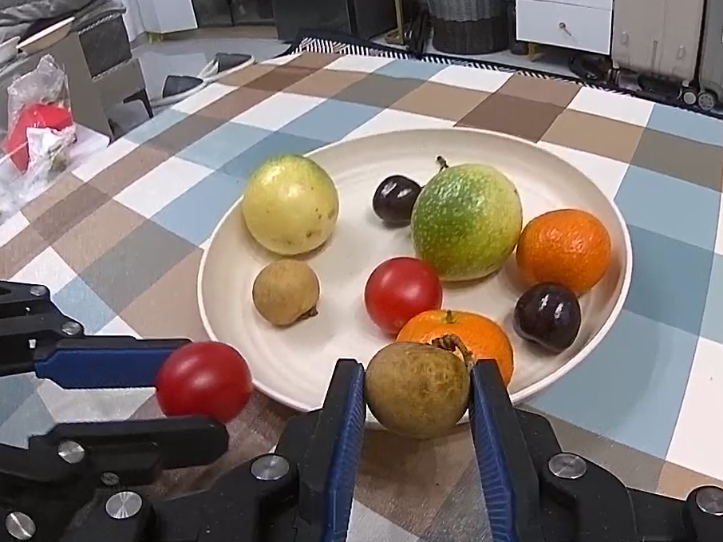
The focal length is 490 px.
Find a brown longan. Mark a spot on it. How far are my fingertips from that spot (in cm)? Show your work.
Where the fingertips would meet: pixel (419, 390), depth: about 12.9 cm
Brown longan: pixel (417, 388), depth: about 11.0 cm
Forward = object depth - fingertip depth = 11.0 - 12.9 = -1.9 cm
Right of the fingertips: about -0.1 cm
Down from the fingertips: about -0.6 cm
Total distance = sqrt(forward^2 + right^2 + down^2) = sqrt((-1.9)^2 + (-0.1)^2 + (-0.6)^2) = 2.0 cm
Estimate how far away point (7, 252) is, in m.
0.29
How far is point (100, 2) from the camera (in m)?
1.31
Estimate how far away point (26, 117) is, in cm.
59.6
